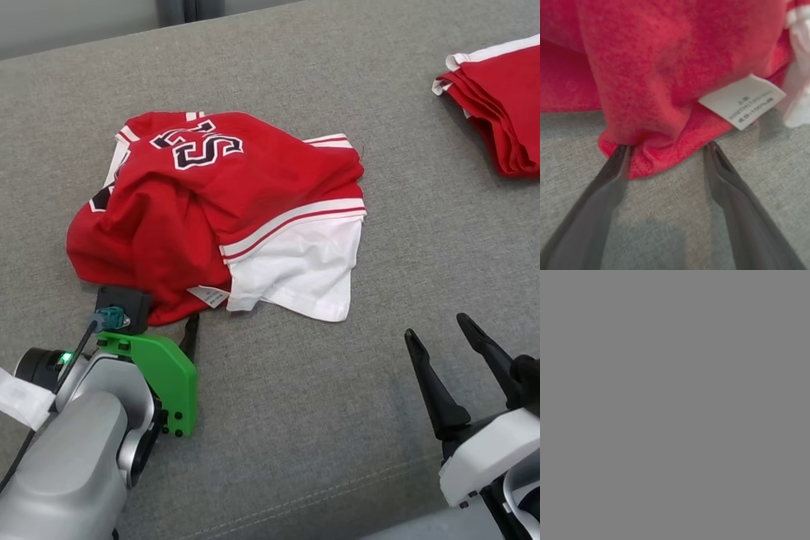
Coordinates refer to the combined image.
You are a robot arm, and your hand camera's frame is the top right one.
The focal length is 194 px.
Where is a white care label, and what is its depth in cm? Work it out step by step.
Position in the image: (743, 101)
Edges: (719, 115), (767, 80)
Span in the image = sqrt((767 - 719)^2 + (115 - 80)^2) = 59 px
Actual span: about 2.5 cm
Distance = focal length * actual span / span in the image = 194 * 2.5 / 59 = 8.2 cm
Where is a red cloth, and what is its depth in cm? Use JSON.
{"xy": [654, 158], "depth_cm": 9.2}
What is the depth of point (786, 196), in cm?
9.8
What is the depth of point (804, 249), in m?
0.091
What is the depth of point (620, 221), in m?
0.084
